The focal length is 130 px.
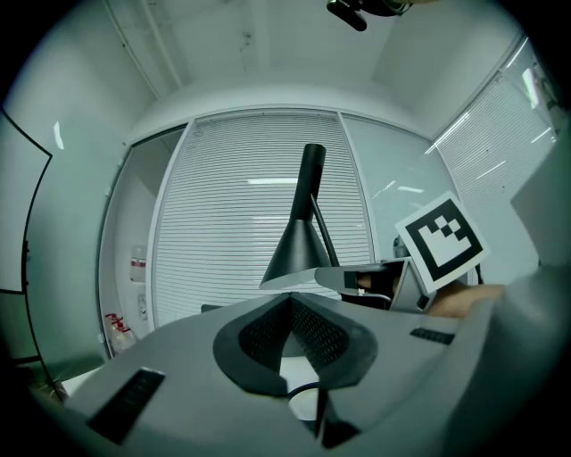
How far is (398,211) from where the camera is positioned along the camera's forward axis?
691 mm

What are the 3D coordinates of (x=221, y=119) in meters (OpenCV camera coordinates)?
(-0.527, -0.869, 0.846)

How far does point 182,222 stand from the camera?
24.84 inches

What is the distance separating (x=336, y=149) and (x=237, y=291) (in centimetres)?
100.8

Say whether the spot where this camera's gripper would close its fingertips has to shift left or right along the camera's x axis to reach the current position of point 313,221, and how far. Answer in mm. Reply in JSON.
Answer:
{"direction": "right", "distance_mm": 122}

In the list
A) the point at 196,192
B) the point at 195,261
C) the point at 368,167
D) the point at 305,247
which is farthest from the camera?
the point at 368,167

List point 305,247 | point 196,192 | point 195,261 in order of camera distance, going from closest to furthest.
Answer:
point 305,247
point 195,261
point 196,192

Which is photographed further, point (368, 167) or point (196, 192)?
point (368, 167)

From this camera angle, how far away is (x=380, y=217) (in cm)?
67.6

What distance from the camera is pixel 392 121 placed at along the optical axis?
2.938 ft

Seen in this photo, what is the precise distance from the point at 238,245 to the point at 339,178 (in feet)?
2.186

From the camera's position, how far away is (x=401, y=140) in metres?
0.864

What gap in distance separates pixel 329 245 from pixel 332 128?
1.035 meters

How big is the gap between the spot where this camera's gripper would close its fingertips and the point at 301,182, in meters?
0.187

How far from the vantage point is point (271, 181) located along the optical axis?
708mm

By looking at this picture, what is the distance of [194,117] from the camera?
32.21 inches

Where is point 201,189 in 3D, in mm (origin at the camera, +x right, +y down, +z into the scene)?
(-495, -216, 682)

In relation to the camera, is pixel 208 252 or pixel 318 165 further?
pixel 208 252

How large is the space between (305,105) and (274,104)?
0.249 metres

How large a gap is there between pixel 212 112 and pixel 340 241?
1.347 metres

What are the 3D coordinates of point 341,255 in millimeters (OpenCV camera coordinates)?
(263, 140, 626)

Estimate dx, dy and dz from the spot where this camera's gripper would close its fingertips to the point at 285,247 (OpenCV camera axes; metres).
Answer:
(-0.012, -0.019, 0.112)

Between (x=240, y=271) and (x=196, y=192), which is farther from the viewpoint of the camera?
(x=196, y=192)

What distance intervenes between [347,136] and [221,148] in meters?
0.864

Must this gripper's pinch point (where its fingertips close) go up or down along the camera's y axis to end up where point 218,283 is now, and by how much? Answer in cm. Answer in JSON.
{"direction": "down", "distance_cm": 21.3}

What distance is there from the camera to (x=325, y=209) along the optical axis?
68.2cm

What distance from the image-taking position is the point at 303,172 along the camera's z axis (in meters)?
0.234
